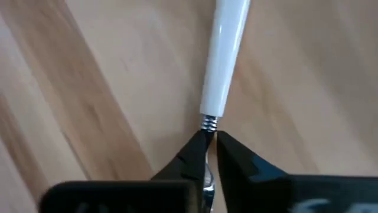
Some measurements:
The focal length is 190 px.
### need to line up on the white-handled utensil at (226, 53), how much each way
0.5cm to the right and 4.8cm up.

